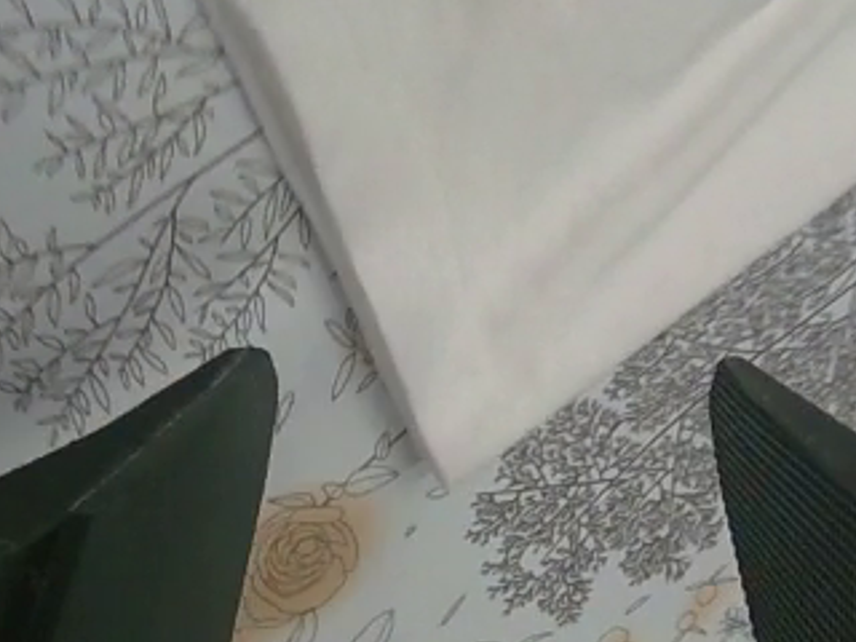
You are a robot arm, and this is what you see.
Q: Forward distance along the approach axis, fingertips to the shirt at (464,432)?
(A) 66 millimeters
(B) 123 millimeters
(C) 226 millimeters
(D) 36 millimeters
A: D
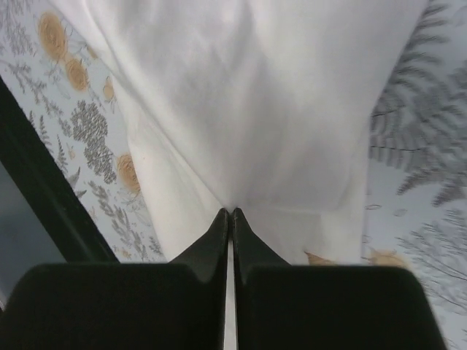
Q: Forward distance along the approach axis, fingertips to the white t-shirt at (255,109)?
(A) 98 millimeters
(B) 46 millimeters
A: B
